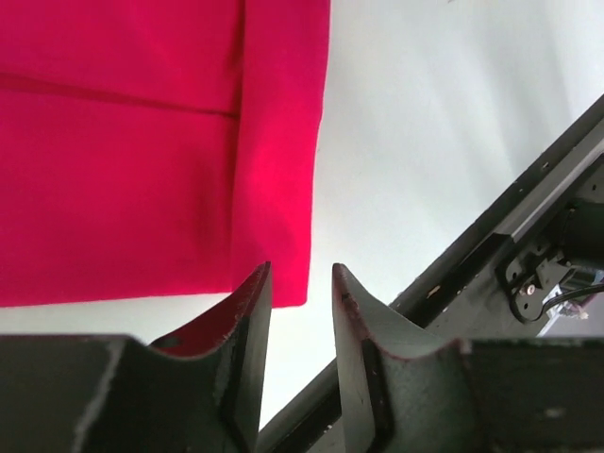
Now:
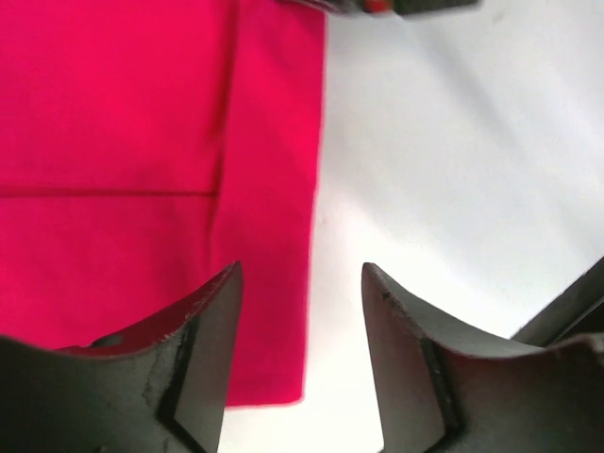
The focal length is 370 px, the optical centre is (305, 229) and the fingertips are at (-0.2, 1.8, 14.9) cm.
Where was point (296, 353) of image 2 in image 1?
[303, 265]
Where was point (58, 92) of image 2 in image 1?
out of view
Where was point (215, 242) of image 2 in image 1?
[238, 165]
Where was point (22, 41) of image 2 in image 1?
out of view
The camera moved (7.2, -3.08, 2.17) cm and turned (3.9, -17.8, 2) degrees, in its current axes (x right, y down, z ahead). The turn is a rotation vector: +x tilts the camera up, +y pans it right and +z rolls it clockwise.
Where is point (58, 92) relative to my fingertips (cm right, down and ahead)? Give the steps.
In image 1: out of view, so can't triangulate
Estimated depth ~ 17.5 cm
Right of the camera ~ -11.9 cm
Down from the camera ~ -6.6 cm
From the fingertips = (right, down, depth) - fingertips = (-11.9, -6.6, 17.5) - (-0.2, 1.8, 14.9) = (-11.7, -8.4, 2.6) cm
Between the fingers? no
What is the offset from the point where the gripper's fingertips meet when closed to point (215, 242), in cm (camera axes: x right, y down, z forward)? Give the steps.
In image 1: (238, 165)
Lens distortion: small
Corrected for the turn = (238, 165) rotated by (-3.9, 17.8, -2) degrees = (352, 192)
Parallax in x = 352 - 215 = 137 px
Pixels from centre = 352 - 305 = 47 px
Depth = (focal length * move right - pixels from centre * move ahead) / parallax = (370 * 7.2 - 47 * 2.17) / 137 = (2664 - 101.99) / 137 = 2562.01 / 137 = 18.7 cm
Right of the camera = (x - centre x) * depth / focal length = (215 - 305) * 18.7 / 370 = -4.5 cm
Down from the camera = (y - centre y) * depth / focal length = (242 - 229) * 18.7 / 370 = 0.7 cm
From the fingertips = (right, down, depth) - fingertips = (-4.5, 0.7, 18.7) - (-0.2, 1.8, 14.9) = (-4.3, -1.1, 3.8) cm
Between the fingers? no
